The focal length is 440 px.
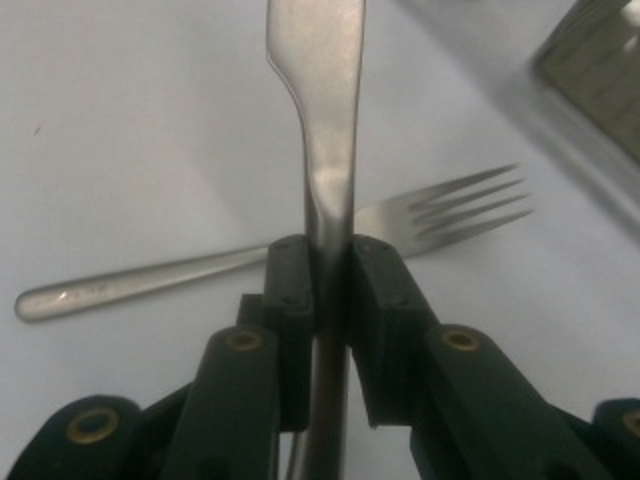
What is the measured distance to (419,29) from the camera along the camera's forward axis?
18.7cm

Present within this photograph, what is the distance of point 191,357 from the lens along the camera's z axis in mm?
161

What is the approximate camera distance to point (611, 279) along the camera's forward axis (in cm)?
16.8

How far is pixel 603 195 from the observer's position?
0.572 feet

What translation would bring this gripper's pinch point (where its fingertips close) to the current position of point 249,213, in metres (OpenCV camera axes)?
(-0.029, -0.017, 0.059)

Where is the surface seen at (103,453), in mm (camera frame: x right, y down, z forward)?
(-25, 25, 49)

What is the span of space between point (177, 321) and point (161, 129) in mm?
80

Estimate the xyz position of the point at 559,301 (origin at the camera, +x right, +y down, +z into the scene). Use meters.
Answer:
(0.088, 0.023, 0.167)

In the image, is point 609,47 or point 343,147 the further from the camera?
point 609,47

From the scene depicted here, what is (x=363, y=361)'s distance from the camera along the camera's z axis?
0.082m

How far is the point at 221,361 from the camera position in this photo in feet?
0.206

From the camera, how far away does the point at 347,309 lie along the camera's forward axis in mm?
92

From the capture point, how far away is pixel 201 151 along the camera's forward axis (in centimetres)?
17.6

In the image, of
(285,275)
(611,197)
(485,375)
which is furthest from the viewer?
(611,197)

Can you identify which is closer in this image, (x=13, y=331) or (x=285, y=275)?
(x=285, y=275)

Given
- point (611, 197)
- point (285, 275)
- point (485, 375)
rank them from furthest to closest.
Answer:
point (611, 197) > point (285, 275) > point (485, 375)

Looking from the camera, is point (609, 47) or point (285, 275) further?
point (609, 47)

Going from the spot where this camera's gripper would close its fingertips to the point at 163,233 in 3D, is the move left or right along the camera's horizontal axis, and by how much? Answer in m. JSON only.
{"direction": "left", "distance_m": 0.064}

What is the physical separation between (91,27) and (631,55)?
209mm

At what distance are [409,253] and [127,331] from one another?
112 mm

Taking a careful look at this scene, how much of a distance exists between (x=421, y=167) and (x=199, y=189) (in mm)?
89

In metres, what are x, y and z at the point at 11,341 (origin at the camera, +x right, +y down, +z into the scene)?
(-0.121, 0.040, 0.161)

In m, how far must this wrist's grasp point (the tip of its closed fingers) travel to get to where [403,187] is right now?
0.075

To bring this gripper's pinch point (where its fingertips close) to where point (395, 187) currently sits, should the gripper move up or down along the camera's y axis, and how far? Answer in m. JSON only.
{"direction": "up", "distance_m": 0.028}

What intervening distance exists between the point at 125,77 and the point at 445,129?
13.7 cm

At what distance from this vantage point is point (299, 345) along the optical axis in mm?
72
